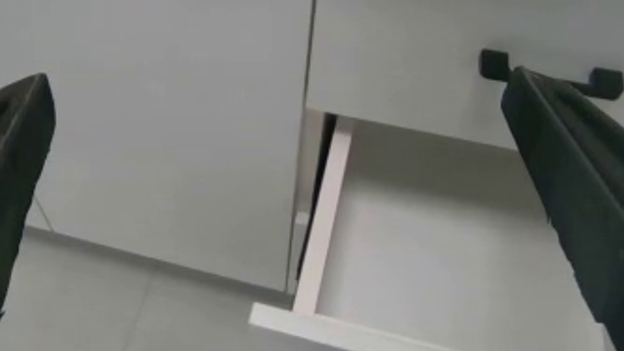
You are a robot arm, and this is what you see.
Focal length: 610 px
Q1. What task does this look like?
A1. Likely opening or closing a drawer

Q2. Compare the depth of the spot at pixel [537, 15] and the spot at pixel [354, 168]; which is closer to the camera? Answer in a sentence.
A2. The nearer one is the spot at pixel [537, 15].

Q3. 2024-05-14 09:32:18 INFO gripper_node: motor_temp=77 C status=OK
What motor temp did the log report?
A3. 77 C

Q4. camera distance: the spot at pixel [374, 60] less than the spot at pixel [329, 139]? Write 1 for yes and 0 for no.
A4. 1

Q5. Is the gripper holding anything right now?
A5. No, nothing is held between the two fingers.

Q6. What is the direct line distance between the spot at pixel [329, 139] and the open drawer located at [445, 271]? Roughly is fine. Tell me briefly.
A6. Approximately 188 mm.

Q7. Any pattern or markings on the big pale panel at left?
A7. No, it's a plain, smooth surface with no visible pattern.

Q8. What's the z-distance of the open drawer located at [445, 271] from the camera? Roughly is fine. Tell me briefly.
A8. Somewhere near 651 mm.

